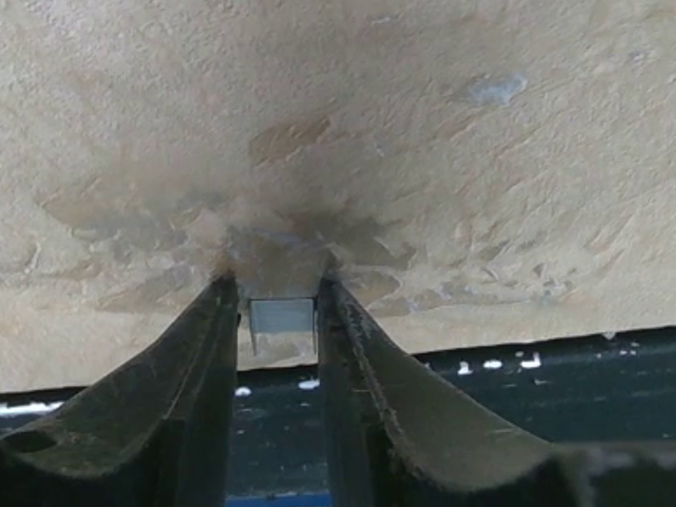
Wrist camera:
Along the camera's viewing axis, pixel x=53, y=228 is 13.1 centimeters out.
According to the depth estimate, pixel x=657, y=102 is 11.4 centimeters from the camera.
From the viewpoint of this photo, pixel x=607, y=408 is 18.2 centimeters away.
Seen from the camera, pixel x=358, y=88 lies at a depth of 11.0 centimeters.
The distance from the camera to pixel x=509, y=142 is 11.9 centimeters.
